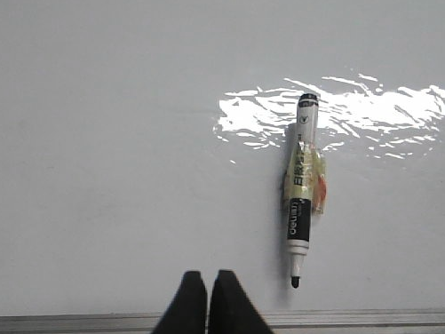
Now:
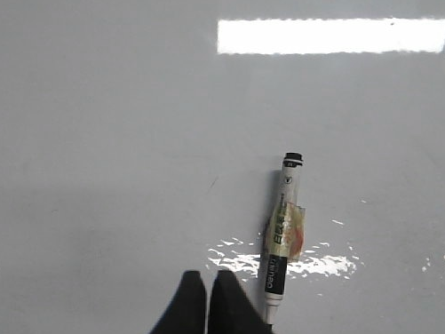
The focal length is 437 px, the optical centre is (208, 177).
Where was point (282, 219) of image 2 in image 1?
[302, 160]
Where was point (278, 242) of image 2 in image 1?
[299, 184]
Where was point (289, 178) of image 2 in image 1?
[305, 118]
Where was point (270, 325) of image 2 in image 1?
[297, 279]
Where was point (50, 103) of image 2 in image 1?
[50, 61]
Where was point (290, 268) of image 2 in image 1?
[313, 218]
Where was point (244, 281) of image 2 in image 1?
[263, 237]
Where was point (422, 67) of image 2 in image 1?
[432, 19]
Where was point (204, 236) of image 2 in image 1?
[215, 190]
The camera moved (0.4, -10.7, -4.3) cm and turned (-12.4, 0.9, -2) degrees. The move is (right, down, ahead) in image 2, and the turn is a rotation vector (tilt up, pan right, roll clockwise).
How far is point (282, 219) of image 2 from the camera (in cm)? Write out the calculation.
In image 1: (302, 160)
Lens distortion: small
Corrected for the turn = (302, 160) rotated by (12.4, -0.9, 2) degrees = (300, 67)
Disparity in y = 67 - 219 = -152 px
Pixels from centre = 67 - 177 = -110 px
Depth = (focal length * move down - pixels from centre * move ahead) / disparity = (437 * (-10.7) - (-110) * (-4.3)) / (-152) = (-4675.9 - 473) / (-152) = -5148.9 / (-152) = 33.9 cm
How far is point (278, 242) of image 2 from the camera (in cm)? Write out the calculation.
In image 1: (299, 184)
Lens distortion: small
Corrected for the turn = (299, 184) rotated by (12.4, -0.9, 2) degrees = (295, 92)
Disparity in y = 92 - 242 = -150 px
Pixels from centre = 92 - 177 = -85 px
Depth = (focal length * move down - pixels from centre * move ahead) / disparity = (437 * (-10.7) - (-85) * (-4.3)) / (-150) = (-4675.9 - 365.5) / (-150) = -5041.4 / (-150) = 33.6 cm
